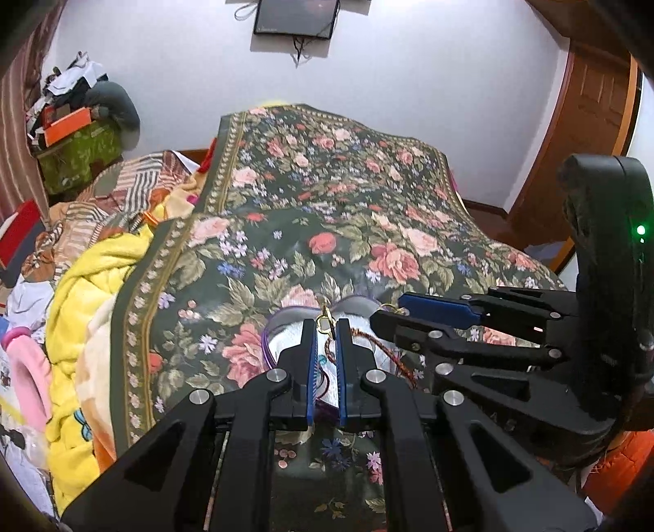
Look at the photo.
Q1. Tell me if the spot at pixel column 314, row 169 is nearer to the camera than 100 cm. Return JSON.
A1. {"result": true}

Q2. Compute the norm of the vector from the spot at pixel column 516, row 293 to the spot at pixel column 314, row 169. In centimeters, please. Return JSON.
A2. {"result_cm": 52.7}

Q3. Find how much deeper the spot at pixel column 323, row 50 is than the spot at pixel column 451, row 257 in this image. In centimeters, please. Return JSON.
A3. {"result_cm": 69.4}

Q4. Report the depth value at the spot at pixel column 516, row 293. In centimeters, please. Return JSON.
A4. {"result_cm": 12.4}

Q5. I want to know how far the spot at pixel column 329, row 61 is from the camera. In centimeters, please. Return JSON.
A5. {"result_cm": 104.5}

